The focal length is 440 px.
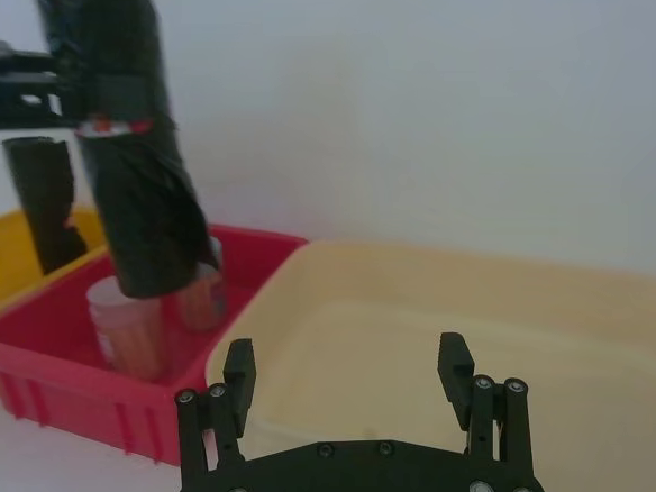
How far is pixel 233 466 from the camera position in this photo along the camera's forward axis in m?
0.108

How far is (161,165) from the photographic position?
0.207m

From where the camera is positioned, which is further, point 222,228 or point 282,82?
point 222,228

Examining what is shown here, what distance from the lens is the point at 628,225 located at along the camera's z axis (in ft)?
1.241

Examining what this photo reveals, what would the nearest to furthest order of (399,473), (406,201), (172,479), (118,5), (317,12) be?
(399,473) → (118,5) → (172,479) → (317,12) → (406,201)

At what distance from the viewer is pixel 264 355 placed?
35.8 cm

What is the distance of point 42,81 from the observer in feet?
0.555

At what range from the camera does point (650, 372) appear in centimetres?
35.3

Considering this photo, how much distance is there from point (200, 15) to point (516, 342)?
41.1 centimetres

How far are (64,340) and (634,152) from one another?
0.501 m

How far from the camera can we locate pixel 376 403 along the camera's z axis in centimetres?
33.5

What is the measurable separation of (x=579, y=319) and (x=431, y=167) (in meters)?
0.192

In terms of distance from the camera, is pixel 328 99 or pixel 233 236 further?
pixel 233 236

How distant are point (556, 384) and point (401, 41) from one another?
0.307 meters

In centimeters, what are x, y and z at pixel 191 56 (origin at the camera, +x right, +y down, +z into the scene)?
(-13.1, -18.2, 42.3)

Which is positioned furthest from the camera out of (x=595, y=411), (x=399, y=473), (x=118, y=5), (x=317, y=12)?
(x=317, y=12)

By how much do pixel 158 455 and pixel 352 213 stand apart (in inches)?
10.70

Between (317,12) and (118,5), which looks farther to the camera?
(317,12)

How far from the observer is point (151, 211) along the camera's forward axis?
21.0cm

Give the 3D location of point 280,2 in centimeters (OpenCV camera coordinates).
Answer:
(-4.1, -21.0, 38.2)

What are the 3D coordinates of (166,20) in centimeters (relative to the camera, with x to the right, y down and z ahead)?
(-15.1, -21.1, 41.4)

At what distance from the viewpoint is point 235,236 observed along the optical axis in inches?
18.24

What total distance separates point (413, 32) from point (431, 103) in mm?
60
